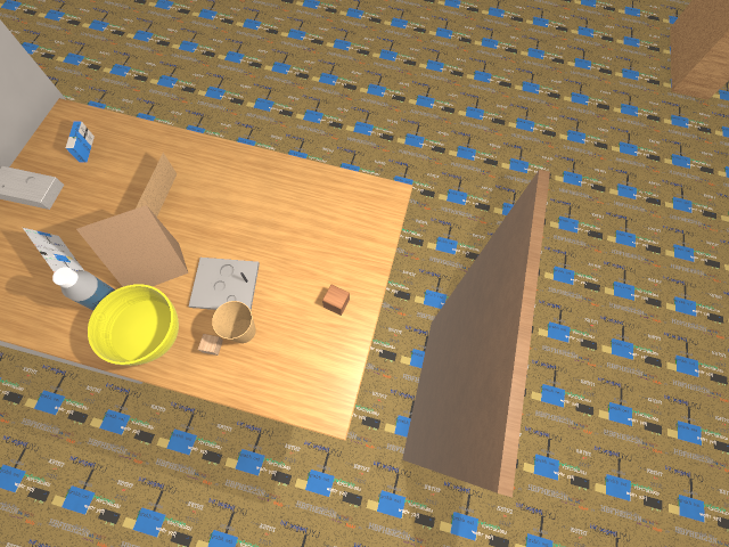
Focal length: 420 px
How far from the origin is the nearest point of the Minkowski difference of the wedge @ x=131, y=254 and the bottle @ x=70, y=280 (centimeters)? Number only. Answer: 1.6
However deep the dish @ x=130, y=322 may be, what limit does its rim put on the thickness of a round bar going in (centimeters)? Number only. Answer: 13.1
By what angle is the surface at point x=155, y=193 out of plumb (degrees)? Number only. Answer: 0
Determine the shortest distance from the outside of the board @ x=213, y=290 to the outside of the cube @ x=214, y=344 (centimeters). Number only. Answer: 5.2
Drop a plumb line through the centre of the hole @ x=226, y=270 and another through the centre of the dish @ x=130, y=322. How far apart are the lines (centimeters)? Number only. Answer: 17.6
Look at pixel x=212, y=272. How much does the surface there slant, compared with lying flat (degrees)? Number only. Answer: 0
